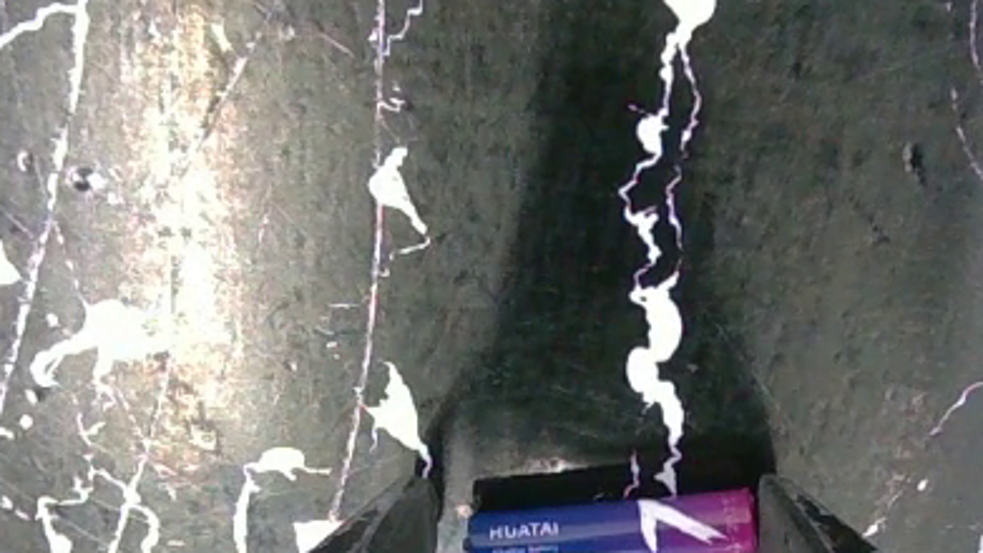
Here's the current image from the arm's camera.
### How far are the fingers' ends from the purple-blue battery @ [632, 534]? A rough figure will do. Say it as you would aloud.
seven millimetres

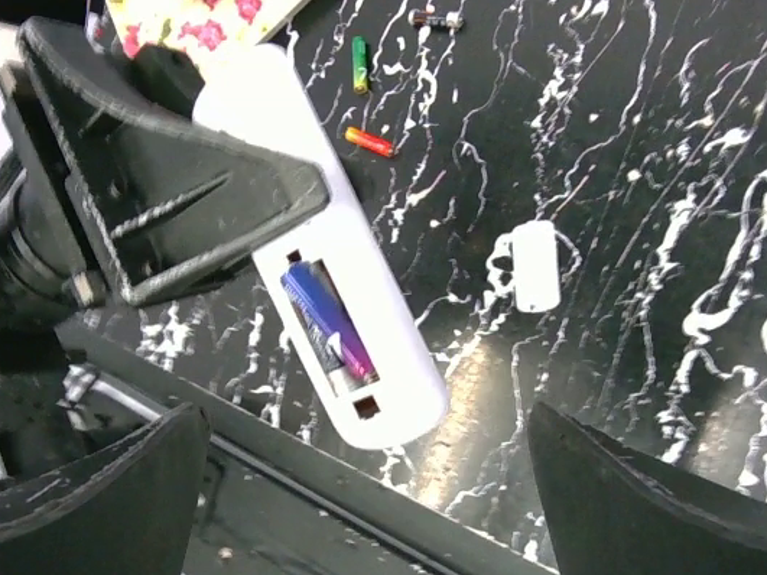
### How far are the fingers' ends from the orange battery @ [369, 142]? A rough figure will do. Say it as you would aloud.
three hundred thirty-nine millimetres

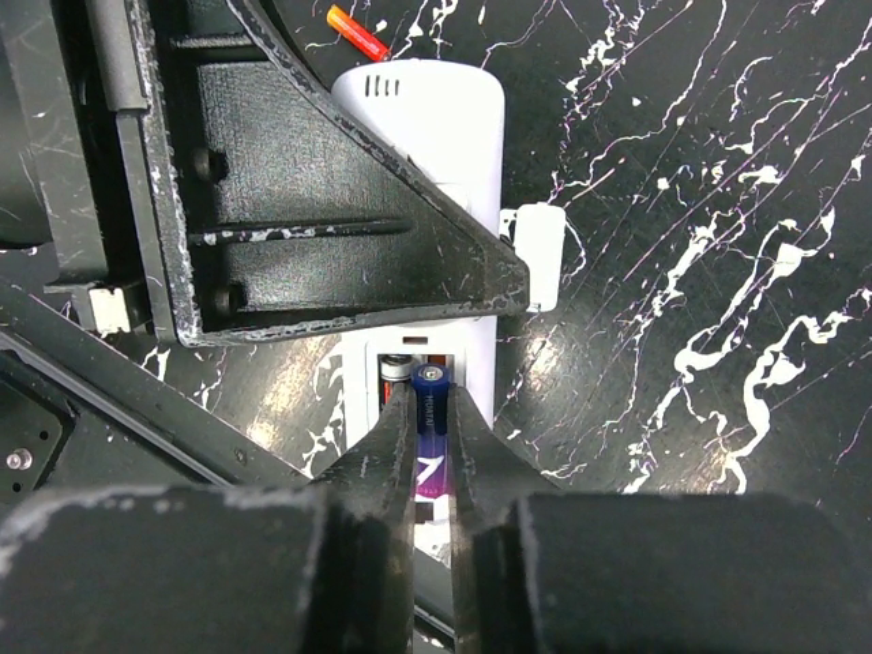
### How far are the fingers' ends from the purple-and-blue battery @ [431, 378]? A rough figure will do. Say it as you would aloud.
ten millimetres

